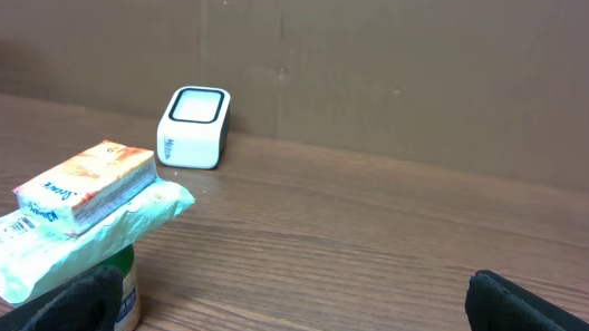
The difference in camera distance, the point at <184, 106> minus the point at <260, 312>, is two hundred twenty-seven millimetres.
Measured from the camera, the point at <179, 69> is six hundred forty-two millimetres away.
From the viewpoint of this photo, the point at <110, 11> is six hundred twenty-nine millimetres away.
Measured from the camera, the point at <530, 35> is four hundred ninety-one millimetres away.
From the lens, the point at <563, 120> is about five hundred twenty-five millimetres away.
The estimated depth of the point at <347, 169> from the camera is five hundred fifty-seven millimetres.
